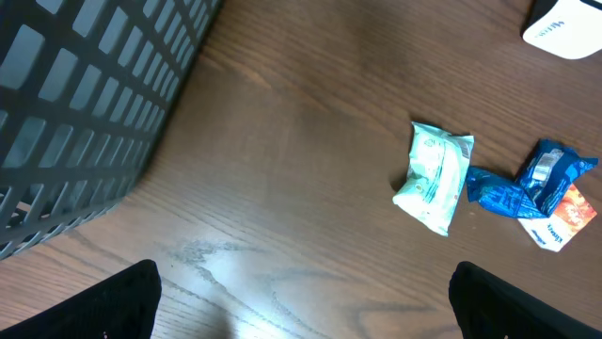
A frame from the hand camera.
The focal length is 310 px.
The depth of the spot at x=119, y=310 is 8.0cm.
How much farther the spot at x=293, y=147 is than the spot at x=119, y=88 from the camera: 15.3cm.
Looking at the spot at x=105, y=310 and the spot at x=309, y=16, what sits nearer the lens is the spot at x=105, y=310.
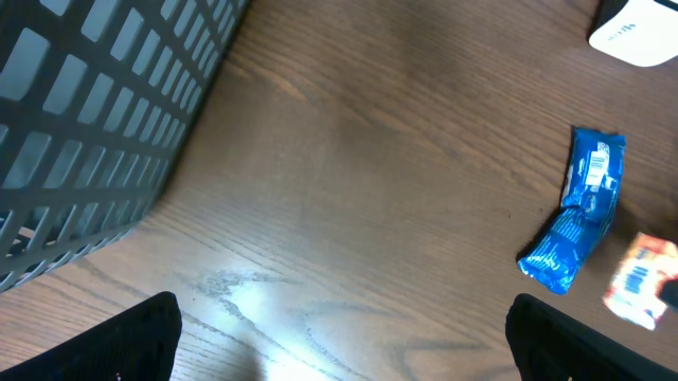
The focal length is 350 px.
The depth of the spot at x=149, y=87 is 21.4cm.
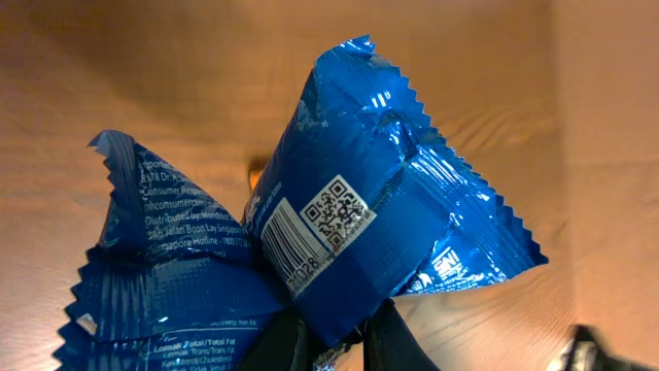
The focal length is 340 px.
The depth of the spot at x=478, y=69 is 50.2cm.
